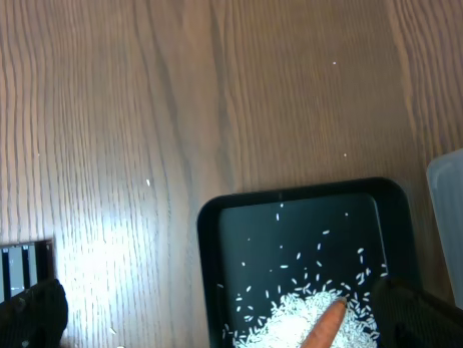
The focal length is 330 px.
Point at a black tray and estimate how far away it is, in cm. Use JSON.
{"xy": [356, 209], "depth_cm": 32.1}
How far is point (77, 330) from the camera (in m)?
0.32
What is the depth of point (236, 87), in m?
0.34
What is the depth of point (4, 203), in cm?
33.6
